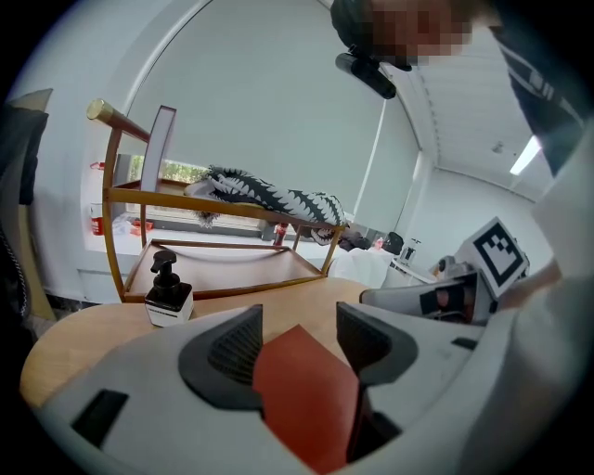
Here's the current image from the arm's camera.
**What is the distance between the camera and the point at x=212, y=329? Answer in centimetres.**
5.3 centimetres

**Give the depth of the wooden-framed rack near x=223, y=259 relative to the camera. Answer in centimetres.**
51.7 centimetres

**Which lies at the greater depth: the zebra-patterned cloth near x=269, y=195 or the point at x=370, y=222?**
the point at x=370, y=222

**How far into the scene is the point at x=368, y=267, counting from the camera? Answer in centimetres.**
111.0 centimetres

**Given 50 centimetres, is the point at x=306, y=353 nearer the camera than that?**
yes

